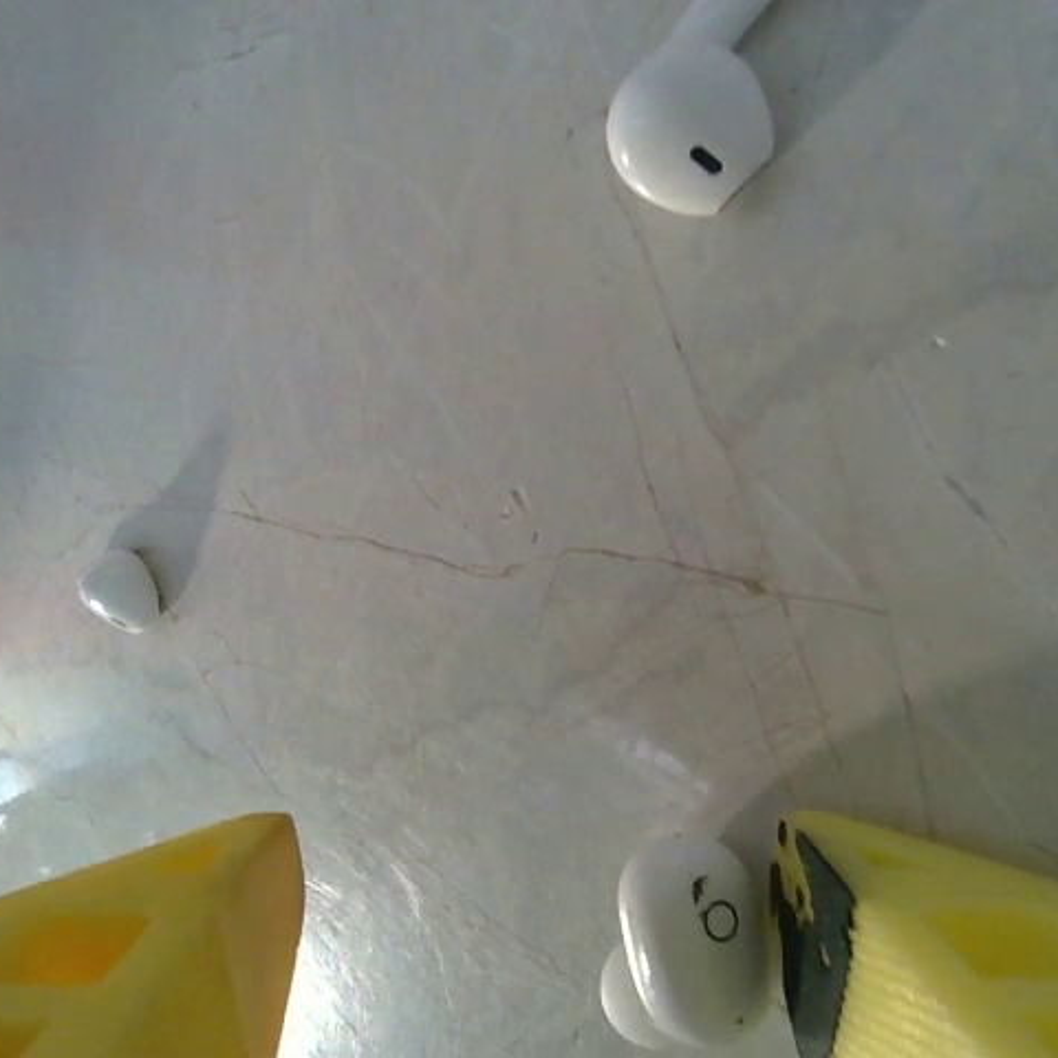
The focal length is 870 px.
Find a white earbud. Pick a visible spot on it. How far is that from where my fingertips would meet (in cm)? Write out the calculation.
Where the fingertips would meet: at (534, 858), depth ≈ 9.3 cm
White earbud: at (691, 133), depth ≈ 8.4 cm
Forward = object depth − fingertip depth = 8.4 − 9.3 = -0.9 cm
Right of the fingertips ≈ 1.5 cm
Down from the fingertips ≈ -7.4 cm
Total distance = √(forward² + right² + down²) = √((-0.9)² + 1.5² + (-7.4)²) = 7.6 cm
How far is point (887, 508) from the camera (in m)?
0.09
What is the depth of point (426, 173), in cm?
12.2
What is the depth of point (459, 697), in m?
0.13
